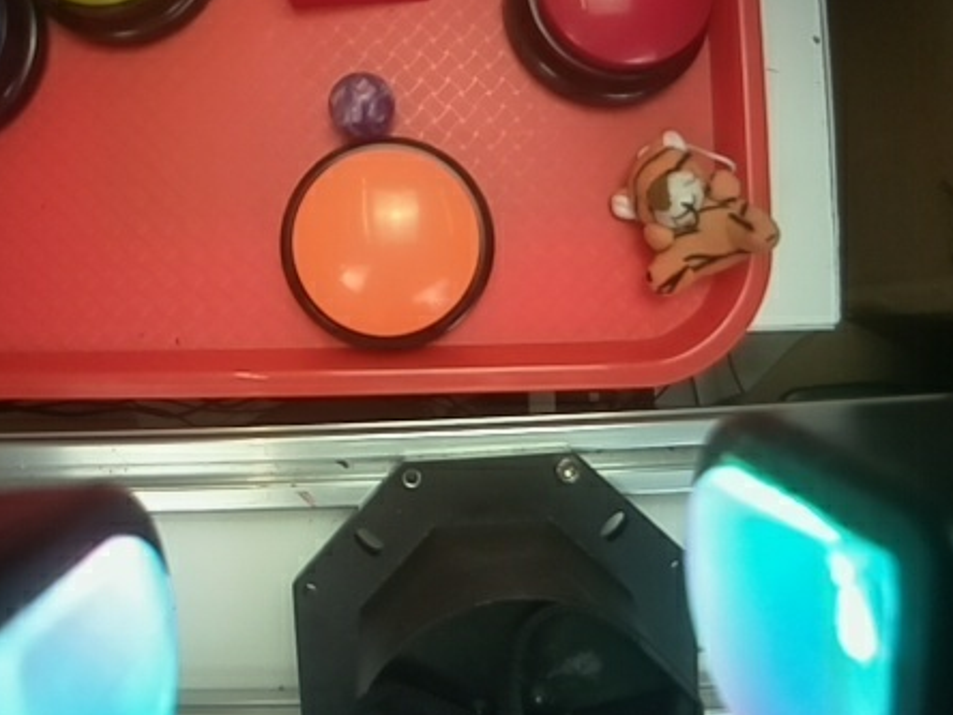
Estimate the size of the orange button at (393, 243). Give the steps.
Actual span ~ 8.0 cm
Edges: (282, 243), (492, 243)
Span in the image = 492 - 282 = 210 px
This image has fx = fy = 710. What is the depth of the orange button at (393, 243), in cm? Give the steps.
Depth = focal length * actual span / span in the image = 710 * 8.0 / 210 = 27.0 cm
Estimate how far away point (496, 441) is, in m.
0.28
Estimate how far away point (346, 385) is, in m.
0.29
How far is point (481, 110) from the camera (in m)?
0.30
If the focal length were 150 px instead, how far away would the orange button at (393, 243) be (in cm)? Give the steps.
Depth = focal length * actual span / span in the image = 150 * 8.0 / 210 = 5.7 cm
